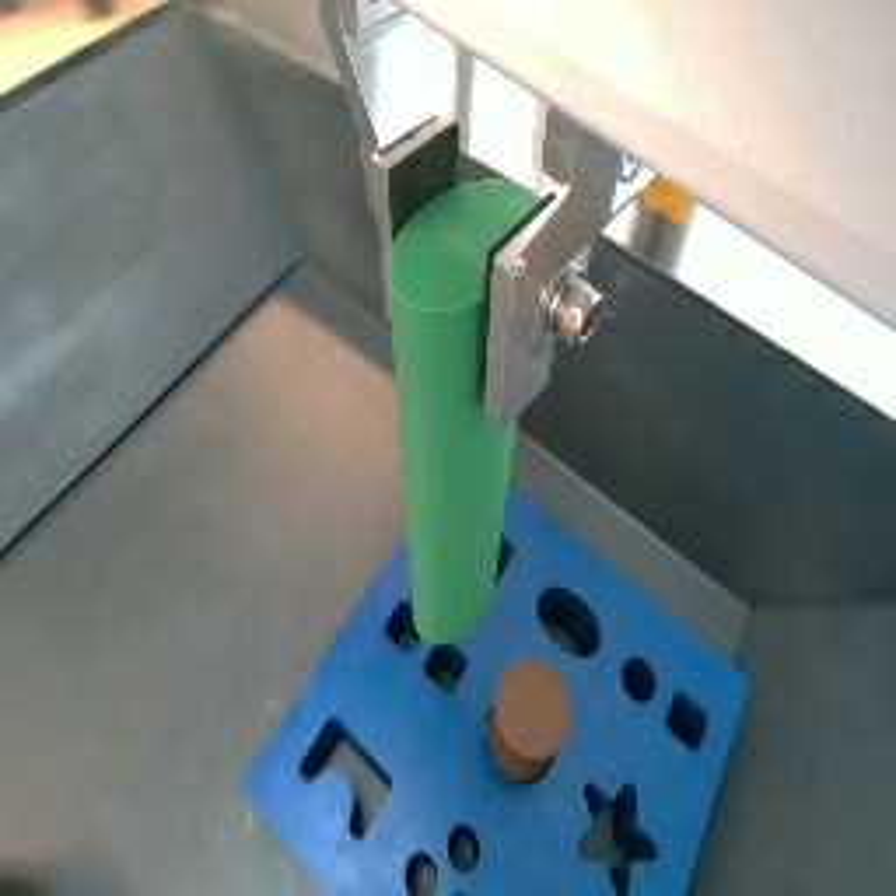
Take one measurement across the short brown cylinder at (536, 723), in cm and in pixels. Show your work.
Real size ~ 4.0 cm
Edges: (490, 712), (565, 730)
Size in pixels = sqrt((565 - 490)**2 + (730 - 712)**2) = 77 px
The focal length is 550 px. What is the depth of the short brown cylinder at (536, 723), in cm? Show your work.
Distance = focal length * real size / size in pixels = 550 * 4.0 / 77 = 28.6 cm
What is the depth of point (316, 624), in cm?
41.3
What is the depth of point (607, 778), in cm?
32.5
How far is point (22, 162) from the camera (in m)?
0.44
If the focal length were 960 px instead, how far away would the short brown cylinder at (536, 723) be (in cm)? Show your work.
Distance = focal length * real size / size in pixels = 960 * 4.0 / 77 = 49.9 cm
